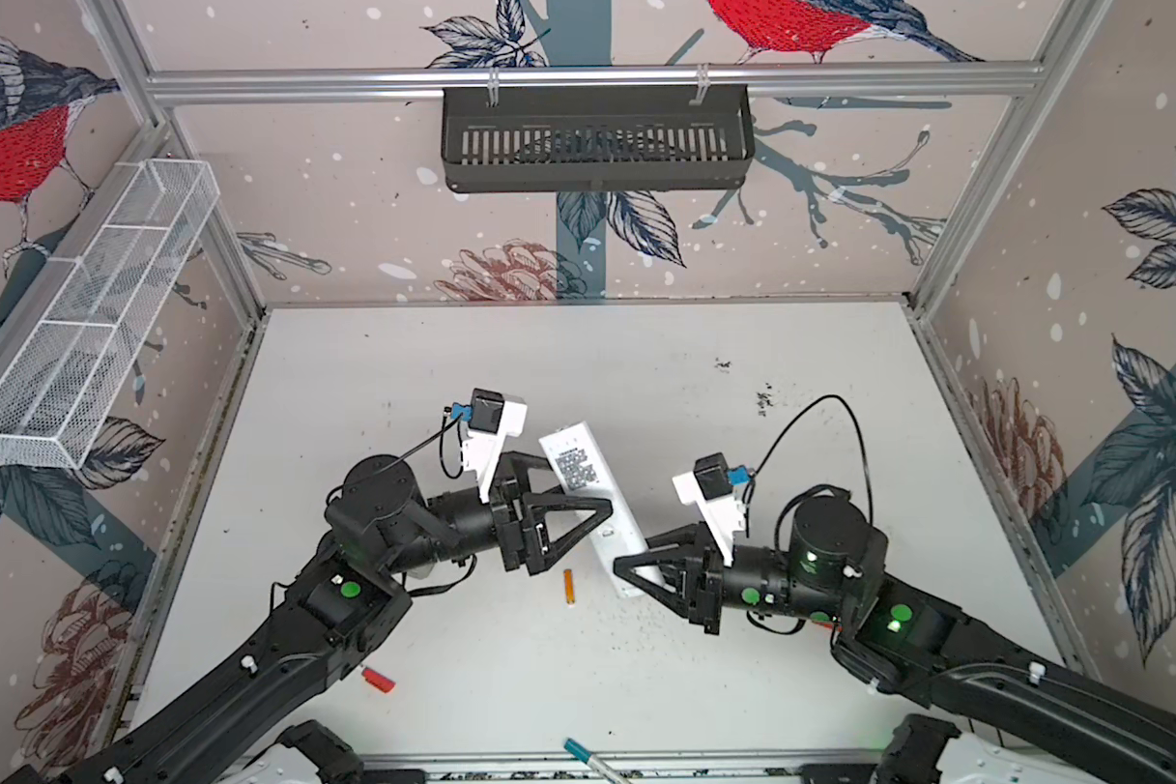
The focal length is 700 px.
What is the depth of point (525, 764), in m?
0.80
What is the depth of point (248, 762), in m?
0.61
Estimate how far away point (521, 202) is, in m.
1.15
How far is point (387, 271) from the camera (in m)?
1.25
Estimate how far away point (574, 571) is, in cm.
92.6
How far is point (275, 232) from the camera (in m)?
1.20
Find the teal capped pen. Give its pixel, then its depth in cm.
(568, 744), 78.7 cm
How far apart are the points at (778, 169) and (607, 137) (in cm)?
27.3
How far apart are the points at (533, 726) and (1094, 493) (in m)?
0.74
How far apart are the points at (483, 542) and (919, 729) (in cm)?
46.1
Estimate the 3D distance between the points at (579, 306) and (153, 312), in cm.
70.2
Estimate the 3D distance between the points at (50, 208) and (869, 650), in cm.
102.1
